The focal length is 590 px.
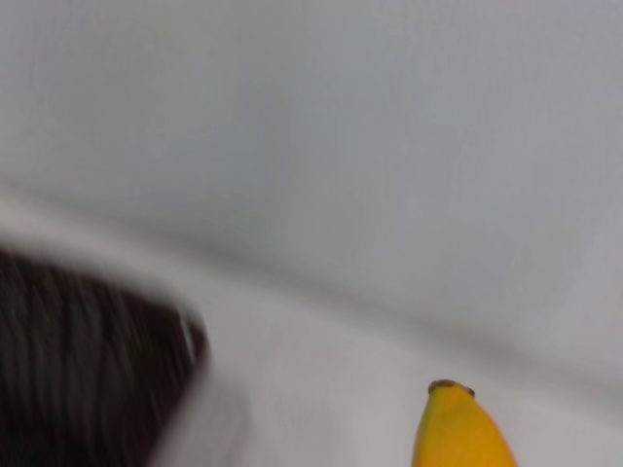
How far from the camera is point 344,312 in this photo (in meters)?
0.50
